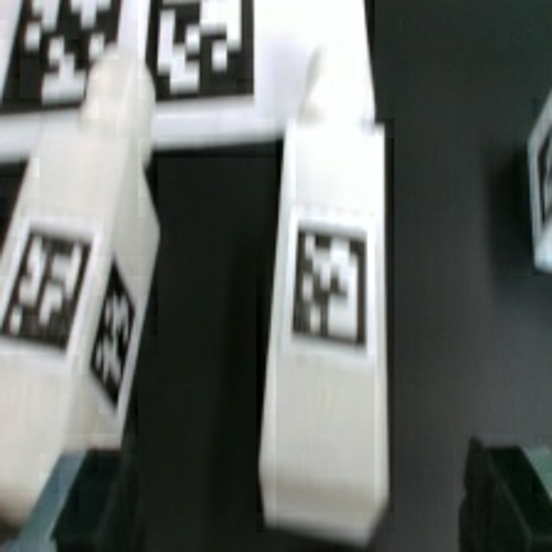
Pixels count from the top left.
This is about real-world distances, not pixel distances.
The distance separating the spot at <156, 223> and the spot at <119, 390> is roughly 0.036 m.
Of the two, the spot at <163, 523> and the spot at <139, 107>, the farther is the spot at <139, 107>.
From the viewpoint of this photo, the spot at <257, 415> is 0.127 m away.
